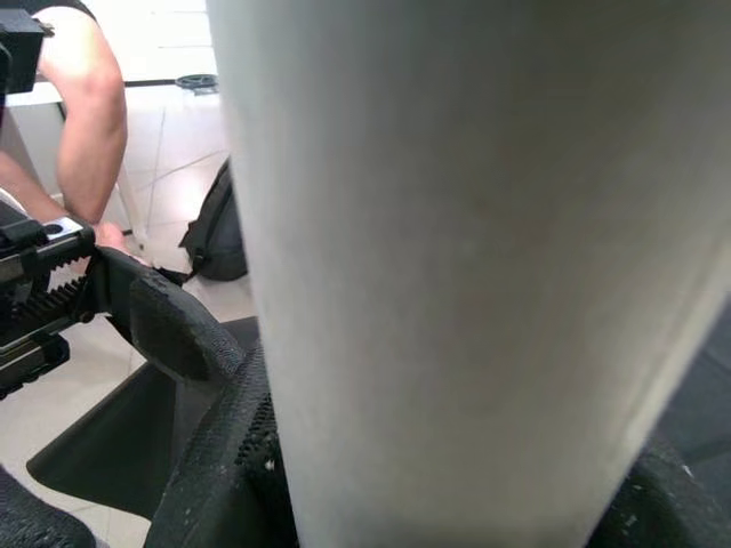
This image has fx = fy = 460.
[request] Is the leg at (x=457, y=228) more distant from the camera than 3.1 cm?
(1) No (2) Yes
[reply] (2) Yes
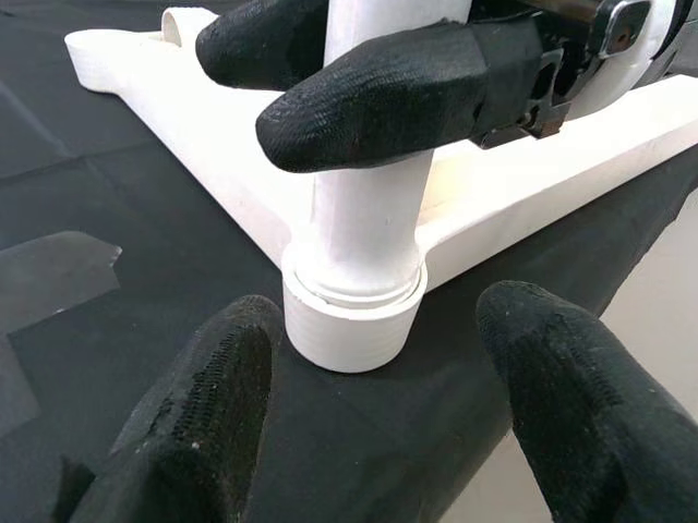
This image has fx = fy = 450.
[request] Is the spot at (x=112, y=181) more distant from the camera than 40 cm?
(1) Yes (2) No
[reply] (2) No
